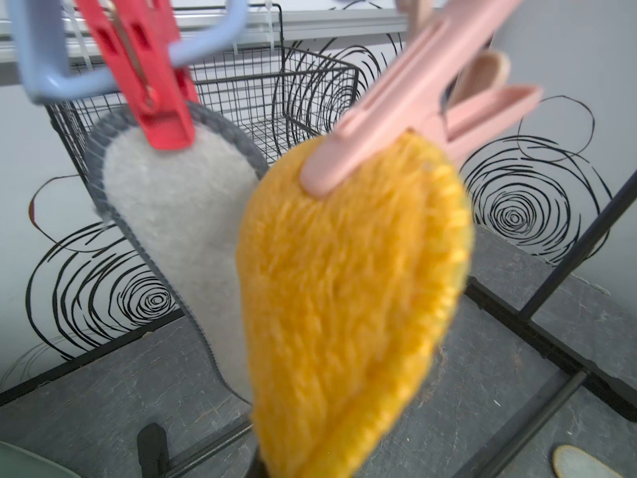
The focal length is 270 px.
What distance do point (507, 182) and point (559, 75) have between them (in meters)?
0.208

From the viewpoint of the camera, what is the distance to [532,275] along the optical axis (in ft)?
1.914

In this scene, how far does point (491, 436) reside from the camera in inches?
14.65

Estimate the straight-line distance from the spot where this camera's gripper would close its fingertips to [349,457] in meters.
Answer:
0.050

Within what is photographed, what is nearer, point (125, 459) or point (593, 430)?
point (125, 459)

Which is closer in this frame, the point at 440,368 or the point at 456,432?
the point at 456,432

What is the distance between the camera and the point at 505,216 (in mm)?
706

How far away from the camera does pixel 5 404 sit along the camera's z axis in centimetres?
35.5

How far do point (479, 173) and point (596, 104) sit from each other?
0.751ft

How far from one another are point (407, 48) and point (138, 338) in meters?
0.558

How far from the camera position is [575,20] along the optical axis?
0.506 metres

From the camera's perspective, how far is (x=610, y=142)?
1.715 feet

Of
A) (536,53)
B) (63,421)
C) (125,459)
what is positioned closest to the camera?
(125,459)

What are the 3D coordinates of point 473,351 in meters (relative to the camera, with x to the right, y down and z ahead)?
(0.250, 0.172, 0.457)

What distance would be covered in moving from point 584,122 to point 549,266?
0.263 metres

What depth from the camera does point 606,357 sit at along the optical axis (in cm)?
46.1

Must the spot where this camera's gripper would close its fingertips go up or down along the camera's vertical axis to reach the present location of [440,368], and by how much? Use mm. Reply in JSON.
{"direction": "down", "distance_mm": 139}

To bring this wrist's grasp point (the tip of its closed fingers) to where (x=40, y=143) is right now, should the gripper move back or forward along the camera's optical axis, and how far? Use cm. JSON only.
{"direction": "forward", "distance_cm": 19.1}

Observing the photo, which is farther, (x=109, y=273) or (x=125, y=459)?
(x=109, y=273)

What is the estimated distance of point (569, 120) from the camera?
0.555 metres

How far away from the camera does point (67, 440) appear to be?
1.083 ft

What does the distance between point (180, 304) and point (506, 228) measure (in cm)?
80.1

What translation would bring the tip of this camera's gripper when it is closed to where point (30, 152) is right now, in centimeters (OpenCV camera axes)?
(-32.9, -14.6, 18.9)

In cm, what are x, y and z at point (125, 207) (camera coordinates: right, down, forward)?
(-7.0, -1.1, 9.1)

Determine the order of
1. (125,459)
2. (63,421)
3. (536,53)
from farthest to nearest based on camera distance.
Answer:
1. (536,53)
2. (63,421)
3. (125,459)

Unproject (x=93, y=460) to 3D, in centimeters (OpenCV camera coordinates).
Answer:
(-29.3, 27.0, 31.8)

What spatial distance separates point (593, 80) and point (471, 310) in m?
0.430
